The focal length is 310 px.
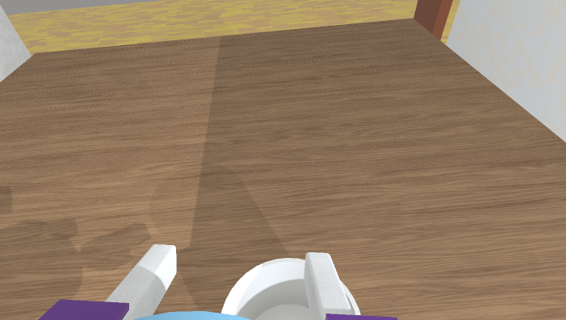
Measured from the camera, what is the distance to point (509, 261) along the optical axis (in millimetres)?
297

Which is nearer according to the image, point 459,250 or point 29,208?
point 459,250

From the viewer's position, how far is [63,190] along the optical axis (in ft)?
1.246

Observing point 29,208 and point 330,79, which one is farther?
point 330,79

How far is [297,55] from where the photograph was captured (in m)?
0.648

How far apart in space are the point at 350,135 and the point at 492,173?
17.3 centimetres

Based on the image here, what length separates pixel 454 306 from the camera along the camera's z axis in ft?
0.879

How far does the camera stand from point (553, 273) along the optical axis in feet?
0.945

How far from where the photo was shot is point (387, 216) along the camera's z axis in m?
0.338

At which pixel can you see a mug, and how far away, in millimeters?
(278, 298), 257 millimeters

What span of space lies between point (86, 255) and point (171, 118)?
0.821 feet

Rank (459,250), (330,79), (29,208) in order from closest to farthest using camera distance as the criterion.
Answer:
(459,250) → (29,208) → (330,79)

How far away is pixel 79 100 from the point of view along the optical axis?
54.8 cm

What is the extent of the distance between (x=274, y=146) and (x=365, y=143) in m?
0.126

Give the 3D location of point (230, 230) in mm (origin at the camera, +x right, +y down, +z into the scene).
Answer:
(-57, 77, 329)

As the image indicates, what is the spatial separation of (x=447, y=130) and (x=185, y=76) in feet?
1.539

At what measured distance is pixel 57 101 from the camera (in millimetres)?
547

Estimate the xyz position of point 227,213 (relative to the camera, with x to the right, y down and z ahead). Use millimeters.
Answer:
(-64, 61, 346)
